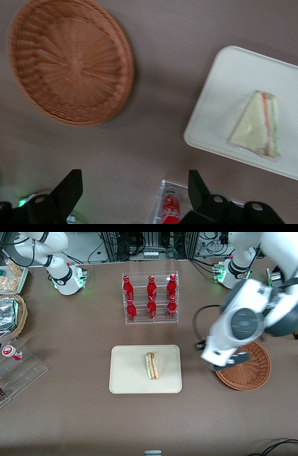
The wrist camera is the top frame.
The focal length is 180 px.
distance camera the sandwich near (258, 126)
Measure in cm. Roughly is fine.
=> 44 centimeters.
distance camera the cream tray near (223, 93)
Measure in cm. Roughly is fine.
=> 44 centimeters.
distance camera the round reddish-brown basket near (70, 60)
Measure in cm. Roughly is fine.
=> 44 centimeters.
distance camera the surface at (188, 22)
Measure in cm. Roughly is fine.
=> 39 centimeters.
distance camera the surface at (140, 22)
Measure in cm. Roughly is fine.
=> 40 centimeters.
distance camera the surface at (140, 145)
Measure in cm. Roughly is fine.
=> 52 centimeters.
